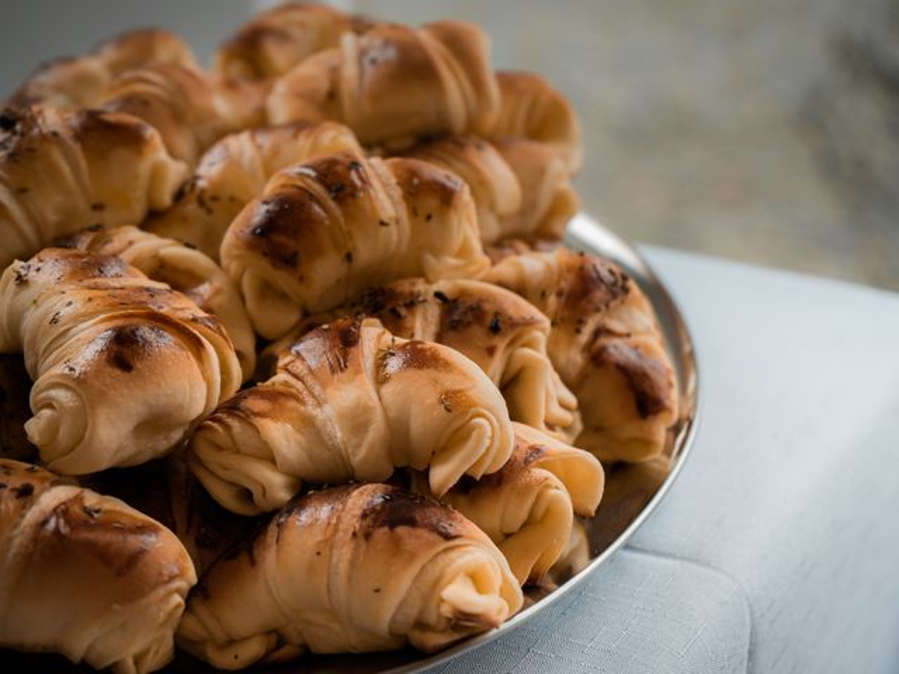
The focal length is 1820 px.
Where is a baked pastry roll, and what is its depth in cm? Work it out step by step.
Pixel: (349, 580)
Endpoints: (186, 611), (500, 558)
Size in pixels = √((500 - 186)² + (611 - 558)²) = 318 px
Physical size ≈ 8.5 cm
Distance = focal length · physical size / size in pixels = 1820 · 8.5 / 318 = 48.6 cm
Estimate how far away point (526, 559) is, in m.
0.519
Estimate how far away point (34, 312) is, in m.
0.520
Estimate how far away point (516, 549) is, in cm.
52.0
